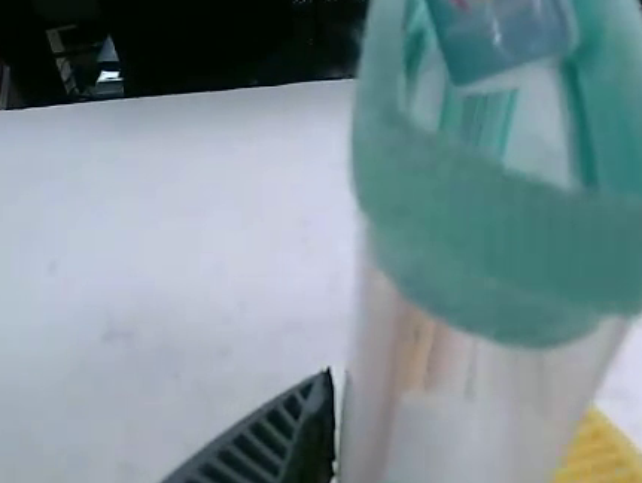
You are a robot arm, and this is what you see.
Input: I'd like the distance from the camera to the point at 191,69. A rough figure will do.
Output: 0.64 meters
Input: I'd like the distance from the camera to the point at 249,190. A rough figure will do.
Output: 0.40 meters
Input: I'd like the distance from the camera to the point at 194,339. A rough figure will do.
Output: 0.32 meters
